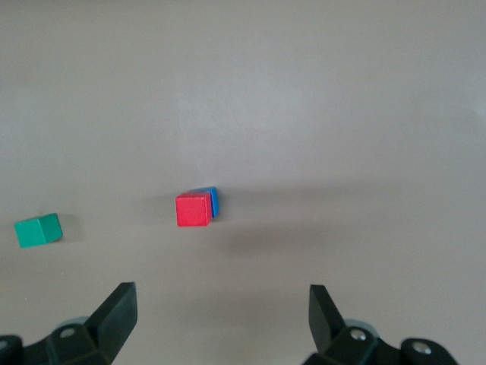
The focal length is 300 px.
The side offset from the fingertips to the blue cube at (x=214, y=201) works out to 4 centimeters to the left.
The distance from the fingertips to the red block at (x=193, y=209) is 31 centimeters.
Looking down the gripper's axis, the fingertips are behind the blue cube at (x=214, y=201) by 36 centimeters.
